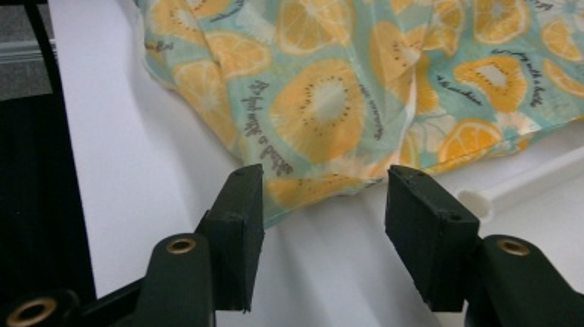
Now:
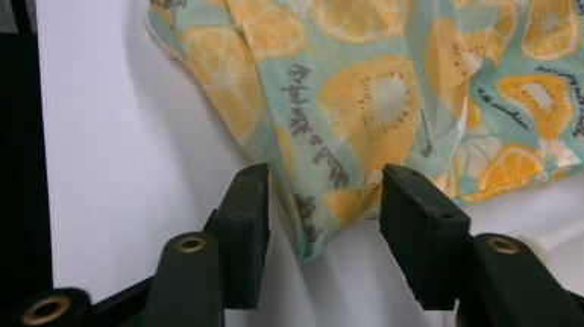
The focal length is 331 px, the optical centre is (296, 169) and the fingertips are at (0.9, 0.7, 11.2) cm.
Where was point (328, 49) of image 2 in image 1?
[285, 64]
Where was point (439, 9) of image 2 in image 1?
[376, 16]
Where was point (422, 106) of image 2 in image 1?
[372, 98]
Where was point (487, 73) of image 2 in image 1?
[443, 62]
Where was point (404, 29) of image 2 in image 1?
[351, 37]
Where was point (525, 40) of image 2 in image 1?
[477, 28]
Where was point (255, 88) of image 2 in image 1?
[228, 103]
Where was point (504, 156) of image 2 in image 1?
[460, 131]
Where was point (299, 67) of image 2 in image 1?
[260, 82]
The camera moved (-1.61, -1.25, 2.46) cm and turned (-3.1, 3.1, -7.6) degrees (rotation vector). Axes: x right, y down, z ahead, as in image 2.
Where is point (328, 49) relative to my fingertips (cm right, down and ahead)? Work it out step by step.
Match in image 1: (285, 64)
Lens distortion: small
With the camera's turn undone = (285, 64) rotated by (3.1, -3.1, 7.6) degrees = (282, 42)
Shift in x = 282 − 328 = -46 px
Pixels from centre = 282 − 296 = -14 px
Depth = (focal length × move right − pixels from centre × move ahead) ÷ shift = (331 × (-1.61) − (-14) × 2.46) ÷ (-46) = (-532.91 − (-34.44)) ÷ (-46) = -498.47 ÷ (-46) = 10.8 cm
Right of the camera = (x − centre x) × depth ÷ focal length = (328 − 296) × 10.8 ÷ 331 = 1.0 cm
Down from the camera = (y − centre y) × depth ÷ focal length = (49 − 169) × 10.8 ÷ 331 = -3.9 cm
Offset = (right, down, depth) − fingertips = (1.0, -3.9, 10.8) − (0.9, 0.7, 11.2) = (0.1, -4.6, -0.4) cm
Between the fingers? no
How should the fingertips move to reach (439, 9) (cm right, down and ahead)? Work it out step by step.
Match in image 1: (376, 16)
Lens distortion: small
With the camera's turn undone = (376, 16) rotated by (3.1, -3.1, 7.6) degrees = (380, 7)
Shift in x = 380 − 439 = -59 px
Pixels from centre = 380 − 296 = 84 px
Depth = (focal length × move right − pixels from centre × move ahead) ÷ shift = (331 × (-1.61) − 84 × 2.46) ÷ (-59) = (-532.91 − 206.64) ÷ (-59) = -739.55 ÷ (-59) = 12.5 cm
Right of the camera = (x − centre x) × depth ÷ focal length = (439 − 296) × 12.5 ÷ 331 = 5.4 cm
Down from the camera = (y − centre y) × depth ÷ focal length = (9 − 169) × 12.5 ÷ 331 = -6.0 cm
Offset = (right, down, depth) − fingertips = (5.4, -6.0, 12.5) − (0.9, 0.7, 11.2) = (4.5, -6.7, 1.3) cm
Between the fingers? no
